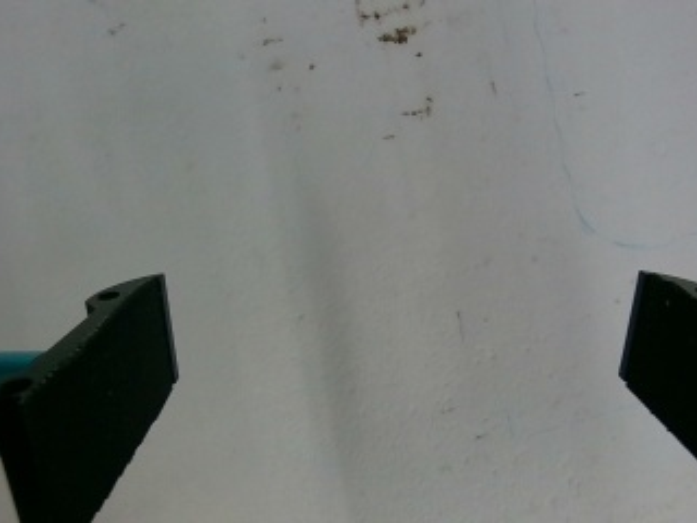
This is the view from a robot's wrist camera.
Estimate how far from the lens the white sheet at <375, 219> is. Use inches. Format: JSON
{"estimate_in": 8.3}
